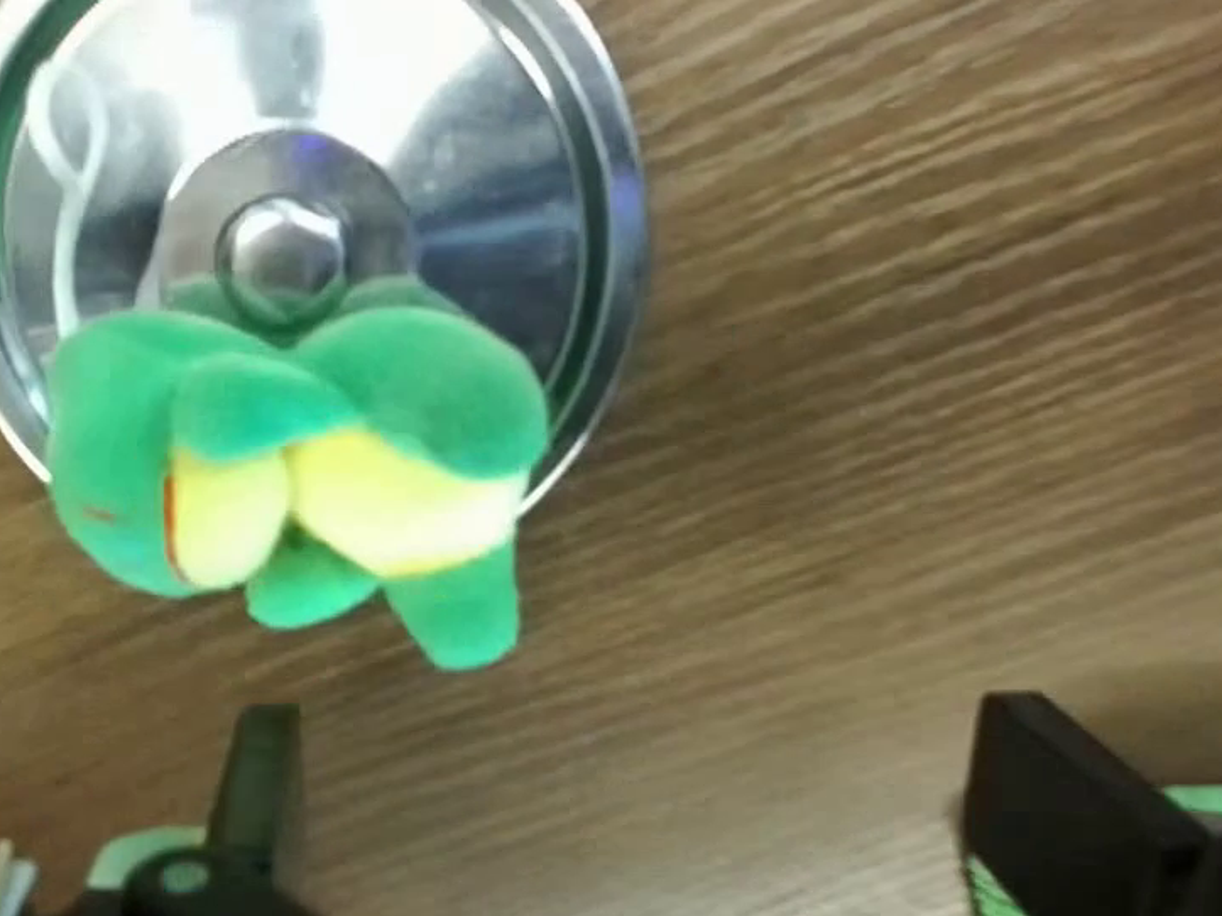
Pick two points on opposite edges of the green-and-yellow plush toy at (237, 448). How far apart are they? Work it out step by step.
Real size ≈ 5.4 cm
Edges: (52, 420), (524, 492)
Size in pixels = √((524 − 52)² + (492 − 420)²) = 477 px
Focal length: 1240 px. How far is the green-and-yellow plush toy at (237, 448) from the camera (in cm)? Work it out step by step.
Depth = focal length × real size ÷ size in pixels = 1240 × 5.4 ÷ 477 = 14.0 cm
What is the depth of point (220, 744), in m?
0.196
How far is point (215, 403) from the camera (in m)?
0.129
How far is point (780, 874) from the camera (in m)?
0.201
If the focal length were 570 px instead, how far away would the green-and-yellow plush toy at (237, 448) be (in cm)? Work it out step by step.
Depth = focal length × real size ÷ size in pixels = 570 × 5.4 ÷ 477 = 6.5 cm
